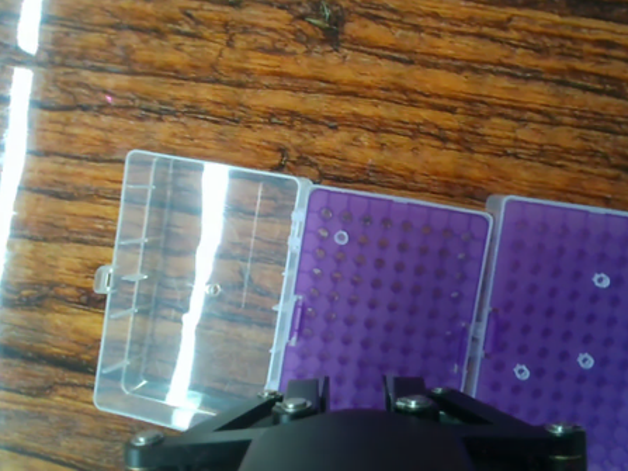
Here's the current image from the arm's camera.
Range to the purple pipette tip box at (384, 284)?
Around 0.278 m.
